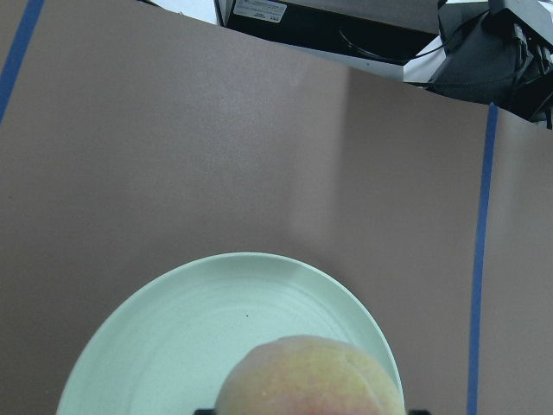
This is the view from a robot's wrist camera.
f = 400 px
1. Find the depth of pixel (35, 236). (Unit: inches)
Approximately 10.6 in.
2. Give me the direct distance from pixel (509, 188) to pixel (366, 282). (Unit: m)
They're about 0.182 m apart.
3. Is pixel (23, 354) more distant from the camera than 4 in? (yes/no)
Yes
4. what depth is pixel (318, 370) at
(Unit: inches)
The depth is 6.8 in.
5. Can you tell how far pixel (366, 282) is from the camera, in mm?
330 mm.
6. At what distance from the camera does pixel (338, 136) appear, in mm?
Roughly 346 mm.
